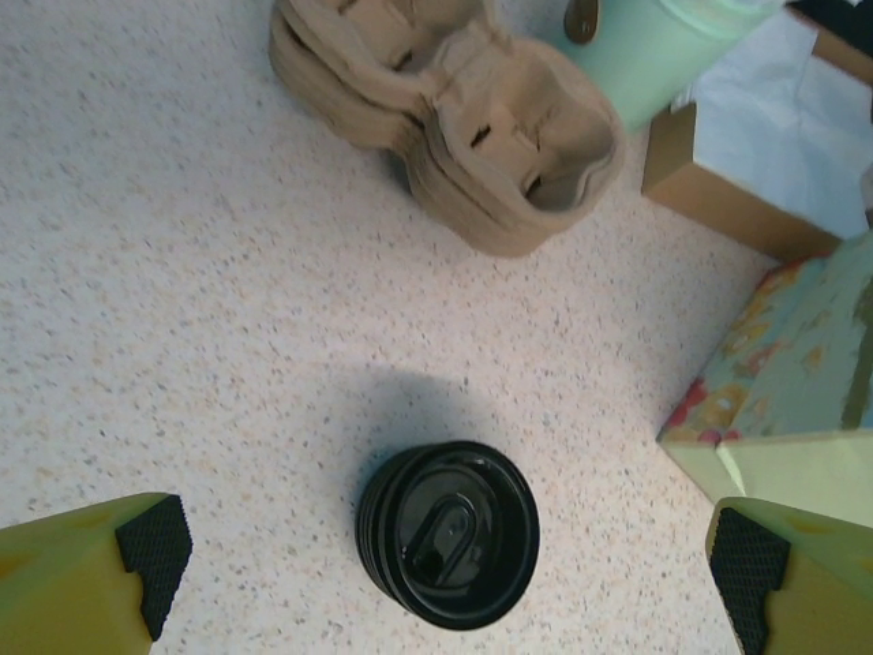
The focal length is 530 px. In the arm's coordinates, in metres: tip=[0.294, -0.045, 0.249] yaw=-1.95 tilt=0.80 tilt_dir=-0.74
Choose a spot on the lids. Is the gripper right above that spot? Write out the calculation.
Lids: at (446, 534)
Spot straight below the gripper: (305, 485)
Offset right in the image ≈ 0.068 m
Offset up in the image ≈ -0.023 m
Image right, in the arm's axes = (cos(yaw), sin(yaw)) = (cos(-1.95), sin(-1.95)) = (-0.370, -0.929)
Image up, in the arm's axes = (-sin(yaw), cos(yaw)) = (0.929, -0.370)
Move = offset right × image right + offset up × image up = 0.068 × (-0.370, -0.929) + (-0.023) × (0.929, -0.370) = (-0.047, -0.055) m
New position = tip + move = (0.294, -0.045) + (-0.047, -0.055) = (0.247, -0.100) m
Distance to move = √((-0.047)² + (-0.055)²) = 0.072 m
Lined up (within 0.02 m)? 0.072 ≥ 0.02, so no
